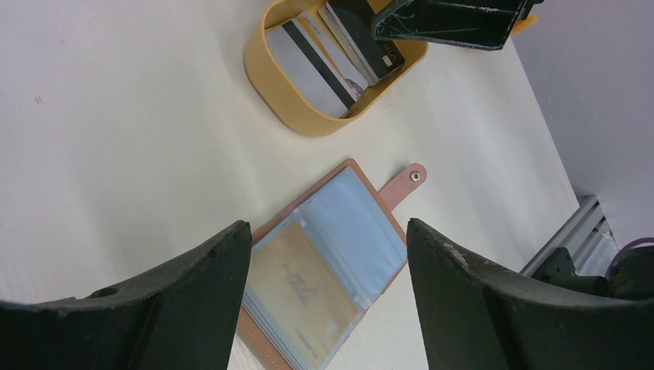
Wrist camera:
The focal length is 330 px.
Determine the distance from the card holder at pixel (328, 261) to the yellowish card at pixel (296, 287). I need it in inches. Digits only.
1.3

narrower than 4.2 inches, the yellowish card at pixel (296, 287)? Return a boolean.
True

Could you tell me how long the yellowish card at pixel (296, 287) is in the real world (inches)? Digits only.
3.3

